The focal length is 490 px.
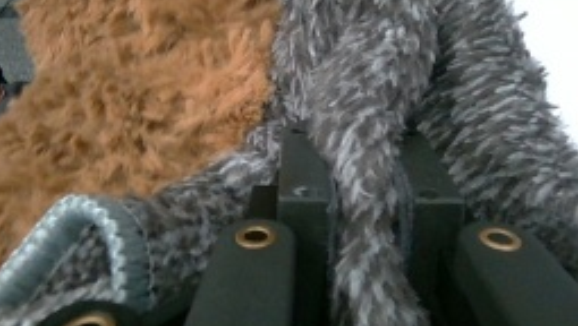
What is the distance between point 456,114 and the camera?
92 millimetres

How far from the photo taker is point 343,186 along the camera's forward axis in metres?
0.080

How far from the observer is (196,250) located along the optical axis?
0.086 metres

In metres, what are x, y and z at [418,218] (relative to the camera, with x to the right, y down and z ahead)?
(0.019, 0.008, 0.075)

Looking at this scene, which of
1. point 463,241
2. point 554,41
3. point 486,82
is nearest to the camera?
point 463,241

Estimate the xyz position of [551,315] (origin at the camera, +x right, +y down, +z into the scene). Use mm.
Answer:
(30, 17, 57)

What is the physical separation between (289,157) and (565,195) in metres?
0.047

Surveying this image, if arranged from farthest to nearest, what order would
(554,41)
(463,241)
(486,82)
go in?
(554,41) > (486,82) > (463,241)

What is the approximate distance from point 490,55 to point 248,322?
0.226 feet

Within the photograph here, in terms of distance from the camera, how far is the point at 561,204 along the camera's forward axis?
0.269 feet

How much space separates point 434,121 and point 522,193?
2.0 centimetres

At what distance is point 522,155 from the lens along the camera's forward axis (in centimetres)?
8.6

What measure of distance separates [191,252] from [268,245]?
0.022 meters

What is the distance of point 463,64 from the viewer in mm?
93

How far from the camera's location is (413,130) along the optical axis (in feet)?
0.302

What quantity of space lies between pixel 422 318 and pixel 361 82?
0.129 feet

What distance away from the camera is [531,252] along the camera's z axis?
6.7cm

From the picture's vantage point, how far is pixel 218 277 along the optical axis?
0.207ft

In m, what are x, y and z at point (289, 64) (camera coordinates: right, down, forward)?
(0.000, -0.020, 0.097)

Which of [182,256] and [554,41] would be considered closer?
[182,256]

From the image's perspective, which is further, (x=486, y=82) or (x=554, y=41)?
(x=554, y=41)

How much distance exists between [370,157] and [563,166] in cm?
3.5

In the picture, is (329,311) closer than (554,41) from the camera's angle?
Yes
